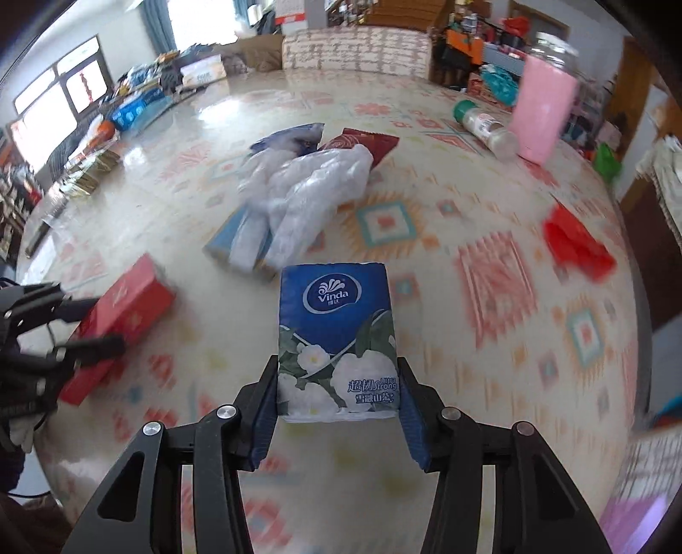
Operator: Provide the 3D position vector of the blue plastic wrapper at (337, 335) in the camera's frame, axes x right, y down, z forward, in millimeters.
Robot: (0, 16, 102)
